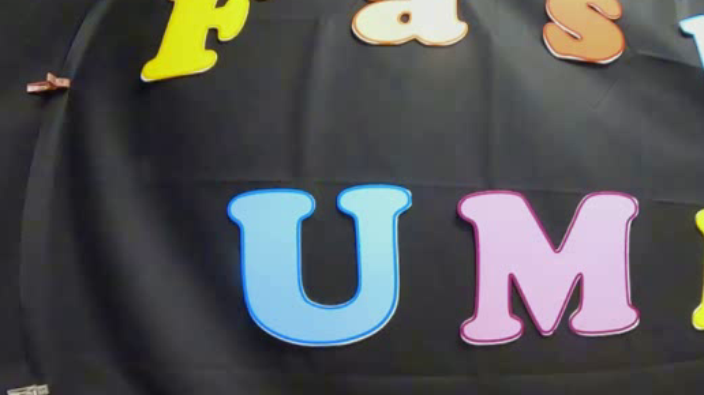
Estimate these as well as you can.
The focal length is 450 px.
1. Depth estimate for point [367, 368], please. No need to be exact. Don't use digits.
seven hundred millimetres
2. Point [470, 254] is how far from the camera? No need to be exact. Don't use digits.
seven hundred thirty-four millimetres
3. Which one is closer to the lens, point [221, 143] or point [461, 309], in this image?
point [461, 309]
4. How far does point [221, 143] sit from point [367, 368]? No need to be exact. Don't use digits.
five hundred forty-six millimetres
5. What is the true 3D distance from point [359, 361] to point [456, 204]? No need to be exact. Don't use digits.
three hundred fifty-eight millimetres
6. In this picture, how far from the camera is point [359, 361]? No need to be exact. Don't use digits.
seven hundred four millimetres
